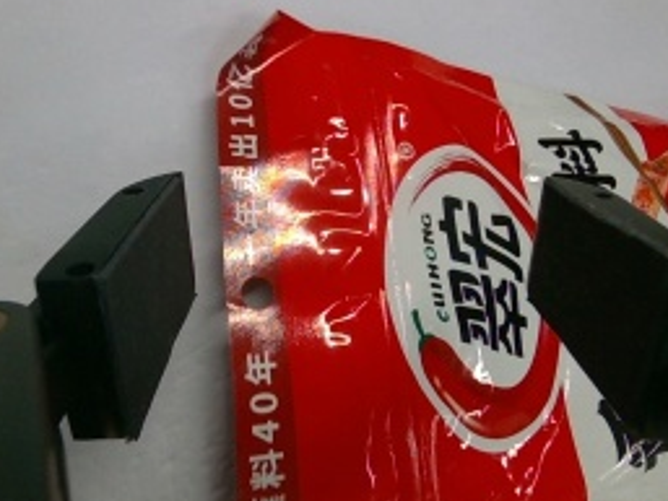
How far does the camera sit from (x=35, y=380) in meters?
0.061

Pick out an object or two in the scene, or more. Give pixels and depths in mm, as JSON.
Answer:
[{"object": "packet", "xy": [450, 336], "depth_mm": 149}]

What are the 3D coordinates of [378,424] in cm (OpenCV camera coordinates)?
(1.0, 4.1, 13.3)

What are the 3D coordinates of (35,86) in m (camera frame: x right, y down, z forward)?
(-0.072, -0.039, 0.132)

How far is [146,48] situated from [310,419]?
4.08 inches

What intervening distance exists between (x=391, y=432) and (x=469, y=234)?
0.059 m

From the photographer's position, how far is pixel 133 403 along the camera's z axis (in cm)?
7.9

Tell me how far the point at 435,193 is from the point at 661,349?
0.089m

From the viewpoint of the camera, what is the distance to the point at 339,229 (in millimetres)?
143

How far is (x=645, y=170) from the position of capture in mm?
201

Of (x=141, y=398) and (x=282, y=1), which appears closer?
(x=141, y=398)

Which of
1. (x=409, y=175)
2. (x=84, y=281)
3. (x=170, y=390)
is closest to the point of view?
(x=84, y=281)

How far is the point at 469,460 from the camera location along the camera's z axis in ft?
0.472

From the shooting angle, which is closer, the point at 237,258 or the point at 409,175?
the point at 237,258

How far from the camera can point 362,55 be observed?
0.534 ft

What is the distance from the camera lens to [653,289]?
77 mm

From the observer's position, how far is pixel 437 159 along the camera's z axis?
0.163m
